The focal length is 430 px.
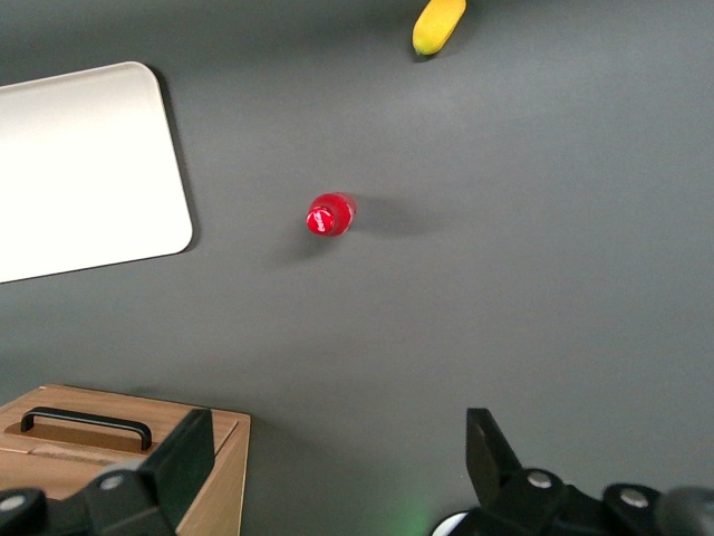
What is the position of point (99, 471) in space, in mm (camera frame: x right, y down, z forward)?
(-302, 234, 490)

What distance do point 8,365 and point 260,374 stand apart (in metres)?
0.398

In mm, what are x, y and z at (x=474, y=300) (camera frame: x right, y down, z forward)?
(165, 47, 630)

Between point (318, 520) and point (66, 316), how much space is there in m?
0.514

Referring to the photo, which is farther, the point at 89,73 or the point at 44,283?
the point at 44,283

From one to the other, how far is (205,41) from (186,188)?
19.8cm

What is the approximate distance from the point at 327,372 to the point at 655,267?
1.650 feet

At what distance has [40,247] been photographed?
631 mm

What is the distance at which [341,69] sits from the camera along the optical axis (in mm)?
577

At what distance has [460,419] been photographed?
664 mm

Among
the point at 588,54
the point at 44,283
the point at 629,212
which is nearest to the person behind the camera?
the point at 588,54

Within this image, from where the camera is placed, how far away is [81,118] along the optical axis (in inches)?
23.45

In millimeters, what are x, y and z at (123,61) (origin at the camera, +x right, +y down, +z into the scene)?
(-326, -282, 581)

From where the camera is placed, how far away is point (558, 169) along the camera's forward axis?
23.32 inches

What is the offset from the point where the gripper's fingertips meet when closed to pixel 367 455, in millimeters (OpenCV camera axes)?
(19, 242, 524)

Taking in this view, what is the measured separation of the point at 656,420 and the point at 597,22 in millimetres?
584

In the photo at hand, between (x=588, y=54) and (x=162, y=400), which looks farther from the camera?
(x=162, y=400)

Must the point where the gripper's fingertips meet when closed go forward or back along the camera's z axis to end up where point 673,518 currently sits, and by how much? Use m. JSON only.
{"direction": "back", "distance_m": 0.069}

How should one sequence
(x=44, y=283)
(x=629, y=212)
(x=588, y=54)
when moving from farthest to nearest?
(x=44, y=283) → (x=629, y=212) → (x=588, y=54)

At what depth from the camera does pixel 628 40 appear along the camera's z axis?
1.832 ft

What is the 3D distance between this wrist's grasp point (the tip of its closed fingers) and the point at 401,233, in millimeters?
476

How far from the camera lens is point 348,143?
594mm

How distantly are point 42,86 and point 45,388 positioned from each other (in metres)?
0.444

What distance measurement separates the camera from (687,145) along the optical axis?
57.9 centimetres

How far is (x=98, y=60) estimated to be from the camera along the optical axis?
582mm

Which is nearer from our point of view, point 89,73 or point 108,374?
point 89,73

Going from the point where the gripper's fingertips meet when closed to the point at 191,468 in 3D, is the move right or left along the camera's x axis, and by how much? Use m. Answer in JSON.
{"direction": "left", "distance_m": 0.041}
